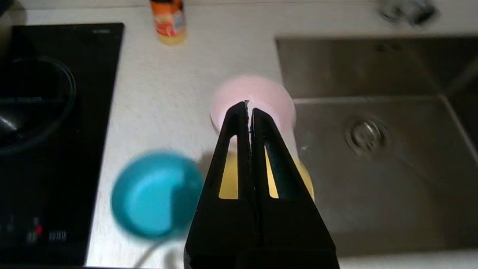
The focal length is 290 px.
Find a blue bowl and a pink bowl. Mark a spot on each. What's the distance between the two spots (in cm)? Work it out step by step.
Blue bowl: pixel (157, 187), depth ≈ 38.6 cm
Pink bowl: pixel (251, 88), depth ≈ 45.1 cm
Offset in the image plane ≈ 19.5 cm
Depth offset = 45.1 − 38.6 = 6.5 cm
Total distance = √(offset in the image plane² + depth offset²) = √(19.5² + 6.5²) = 20.6 cm
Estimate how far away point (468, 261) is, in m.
0.352
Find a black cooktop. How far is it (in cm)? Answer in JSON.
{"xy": [20, 129], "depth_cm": 42.8}
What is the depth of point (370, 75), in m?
0.669
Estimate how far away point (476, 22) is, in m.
0.585
